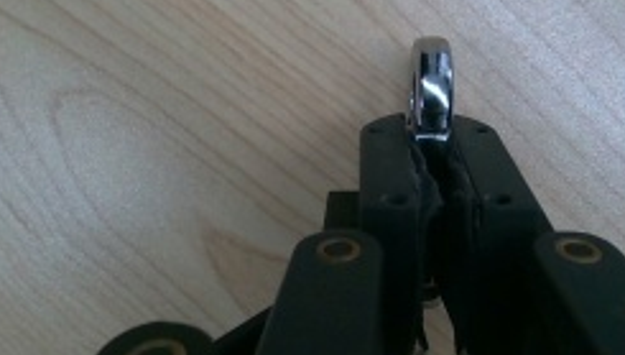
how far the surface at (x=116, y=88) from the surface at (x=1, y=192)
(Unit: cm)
~3.3 centimeters

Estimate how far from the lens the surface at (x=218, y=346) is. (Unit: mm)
~64 millimeters

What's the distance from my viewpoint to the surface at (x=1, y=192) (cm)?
~12.4 centimeters

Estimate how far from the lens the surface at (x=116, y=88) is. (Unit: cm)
~11.8 centimeters

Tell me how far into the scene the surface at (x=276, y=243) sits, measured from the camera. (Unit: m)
~0.116 meters

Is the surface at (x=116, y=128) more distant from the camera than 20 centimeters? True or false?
false

